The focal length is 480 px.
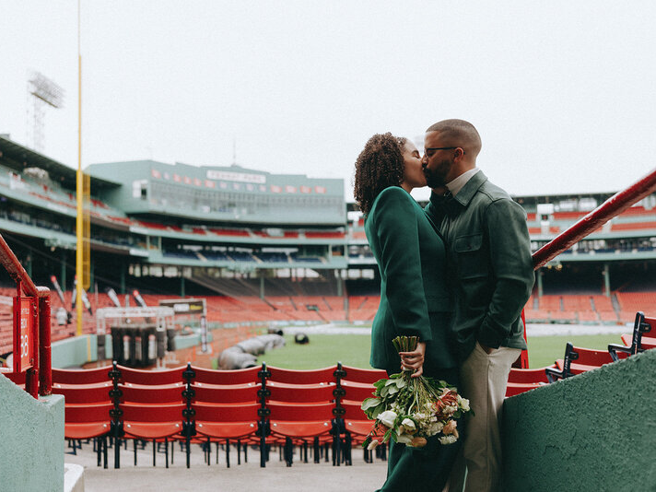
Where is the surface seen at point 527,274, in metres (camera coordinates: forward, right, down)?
(1.83, 0.76, 0.11)

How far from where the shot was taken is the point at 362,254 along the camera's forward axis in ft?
170

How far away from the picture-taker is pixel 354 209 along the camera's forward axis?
58.1m

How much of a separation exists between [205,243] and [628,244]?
4112 centimetres

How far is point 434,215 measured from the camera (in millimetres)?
2341

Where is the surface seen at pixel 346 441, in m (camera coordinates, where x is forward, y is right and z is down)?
(5.01, 0.20, 2.05)

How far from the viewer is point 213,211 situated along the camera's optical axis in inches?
2009

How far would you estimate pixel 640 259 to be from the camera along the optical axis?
4288 centimetres

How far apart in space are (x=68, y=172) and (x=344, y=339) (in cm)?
2784

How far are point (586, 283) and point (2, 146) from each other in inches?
1899

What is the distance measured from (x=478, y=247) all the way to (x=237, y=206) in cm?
5181

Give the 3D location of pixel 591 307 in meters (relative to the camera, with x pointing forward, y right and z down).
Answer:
(39.75, 21.82, 5.08)

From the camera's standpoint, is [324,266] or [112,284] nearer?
[112,284]

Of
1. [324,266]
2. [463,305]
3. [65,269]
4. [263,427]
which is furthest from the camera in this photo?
[324,266]

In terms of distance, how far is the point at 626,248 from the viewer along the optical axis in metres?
43.6

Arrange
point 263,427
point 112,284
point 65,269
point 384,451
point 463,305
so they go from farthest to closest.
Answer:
point 112,284
point 65,269
point 384,451
point 263,427
point 463,305

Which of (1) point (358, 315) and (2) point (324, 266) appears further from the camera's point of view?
(2) point (324, 266)

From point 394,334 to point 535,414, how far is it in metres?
0.62

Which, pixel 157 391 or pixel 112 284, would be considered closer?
pixel 157 391

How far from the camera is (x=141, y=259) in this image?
43278mm

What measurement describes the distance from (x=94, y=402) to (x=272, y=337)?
51.2 feet

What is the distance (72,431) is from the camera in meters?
4.67

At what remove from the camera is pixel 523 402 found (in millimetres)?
1961
